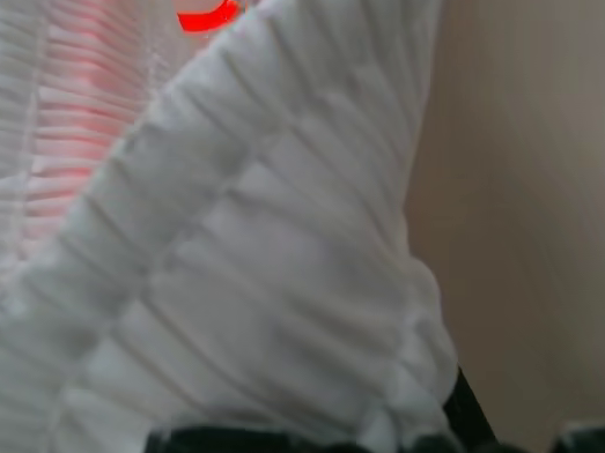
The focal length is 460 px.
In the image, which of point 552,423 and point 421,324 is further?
point 552,423

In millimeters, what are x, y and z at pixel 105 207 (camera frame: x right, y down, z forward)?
(-32, -3, 72)

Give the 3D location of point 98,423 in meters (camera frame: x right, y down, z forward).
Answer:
(-0.033, 0.032, 0.072)

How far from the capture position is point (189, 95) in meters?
0.075

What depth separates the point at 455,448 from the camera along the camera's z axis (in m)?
0.057

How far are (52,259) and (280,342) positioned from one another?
40 millimetres

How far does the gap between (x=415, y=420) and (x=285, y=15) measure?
0.069 meters

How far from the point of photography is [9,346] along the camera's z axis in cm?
7.3

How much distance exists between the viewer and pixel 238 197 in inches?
3.00

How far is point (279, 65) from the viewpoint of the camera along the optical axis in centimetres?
7.5

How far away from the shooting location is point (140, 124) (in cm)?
7.4

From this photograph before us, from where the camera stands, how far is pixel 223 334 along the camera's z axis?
0.239 ft

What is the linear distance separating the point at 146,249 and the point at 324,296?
3.0 centimetres

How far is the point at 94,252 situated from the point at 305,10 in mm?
53

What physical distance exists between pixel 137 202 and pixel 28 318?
0.027 metres

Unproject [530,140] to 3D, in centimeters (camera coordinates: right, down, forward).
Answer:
(9.7, -3.7, 19.8)

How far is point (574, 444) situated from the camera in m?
0.059

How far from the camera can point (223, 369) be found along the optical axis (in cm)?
7.2

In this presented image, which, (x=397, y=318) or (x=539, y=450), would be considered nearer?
(x=397, y=318)
